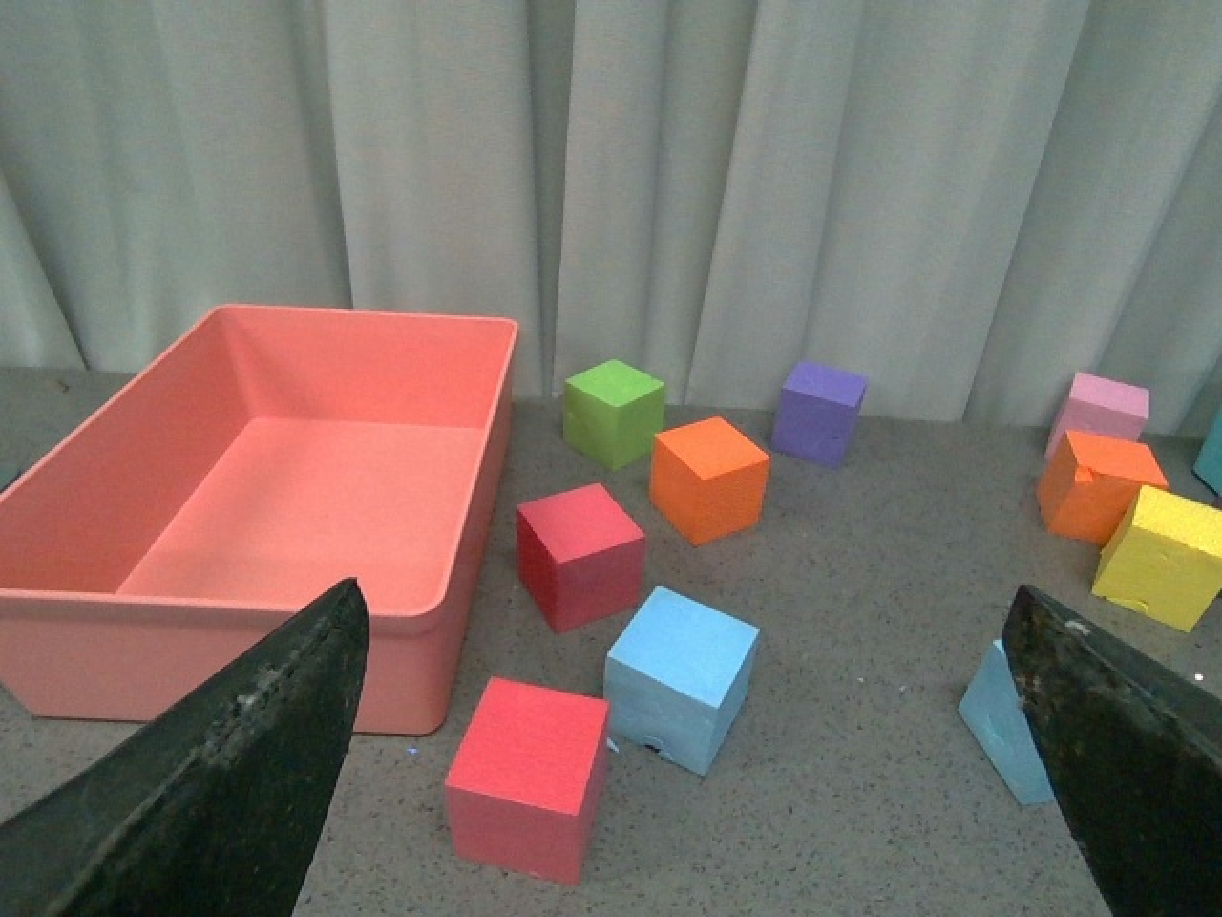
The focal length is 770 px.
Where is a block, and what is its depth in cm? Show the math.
Position in the image: (527, 772)
Edges: (503, 868), (547, 688)
Apparent span = √((547 - 503)² + (868 - 688)²) = 185 px
Physical span ≈ 8.2 cm
Distance = focal length · physical span / apparent span = 770 · 8.2 / 185 = 34.1 cm
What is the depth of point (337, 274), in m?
0.689
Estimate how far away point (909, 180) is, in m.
0.606
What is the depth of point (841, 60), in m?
0.557
